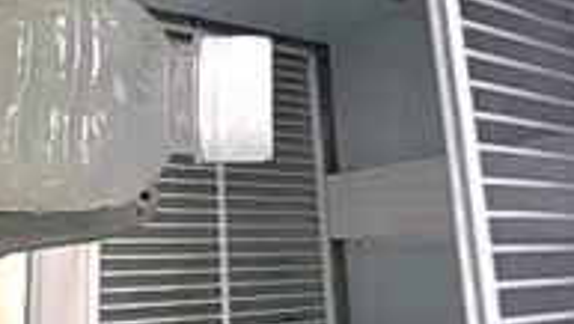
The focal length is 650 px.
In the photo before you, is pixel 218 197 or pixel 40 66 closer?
pixel 40 66

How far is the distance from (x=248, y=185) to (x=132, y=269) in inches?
7.55

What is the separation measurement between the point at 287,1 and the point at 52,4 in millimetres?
661

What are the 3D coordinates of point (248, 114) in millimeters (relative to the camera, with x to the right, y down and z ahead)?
(-9, -11, 150)

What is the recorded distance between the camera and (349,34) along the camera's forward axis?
90.6 centimetres

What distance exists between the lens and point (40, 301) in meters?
0.635

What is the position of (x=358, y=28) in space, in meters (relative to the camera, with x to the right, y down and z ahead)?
(0.094, -0.183, 0.890)

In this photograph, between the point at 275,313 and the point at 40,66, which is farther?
the point at 275,313

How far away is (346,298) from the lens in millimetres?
902

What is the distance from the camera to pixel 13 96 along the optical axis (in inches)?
5.29

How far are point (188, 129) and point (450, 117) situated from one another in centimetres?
21.5

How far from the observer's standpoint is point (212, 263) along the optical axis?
31.24 inches

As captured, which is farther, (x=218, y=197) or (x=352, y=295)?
(x=352, y=295)

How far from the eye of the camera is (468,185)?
13.06 inches

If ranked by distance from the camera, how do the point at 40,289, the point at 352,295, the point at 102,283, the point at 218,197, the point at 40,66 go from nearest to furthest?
the point at 40,66 → the point at 40,289 → the point at 102,283 → the point at 218,197 → the point at 352,295

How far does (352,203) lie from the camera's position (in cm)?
86.2

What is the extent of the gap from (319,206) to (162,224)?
23.8cm

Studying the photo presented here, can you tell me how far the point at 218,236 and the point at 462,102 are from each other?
51.1 centimetres

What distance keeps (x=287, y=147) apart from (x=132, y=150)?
2.439ft

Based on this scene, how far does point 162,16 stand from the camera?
77.8 cm

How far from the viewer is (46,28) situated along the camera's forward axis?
0.136 m

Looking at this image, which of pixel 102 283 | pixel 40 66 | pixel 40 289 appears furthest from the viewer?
pixel 102 283

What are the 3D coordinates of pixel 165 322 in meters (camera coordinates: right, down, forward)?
(-0.140, 0.181, 0.741)
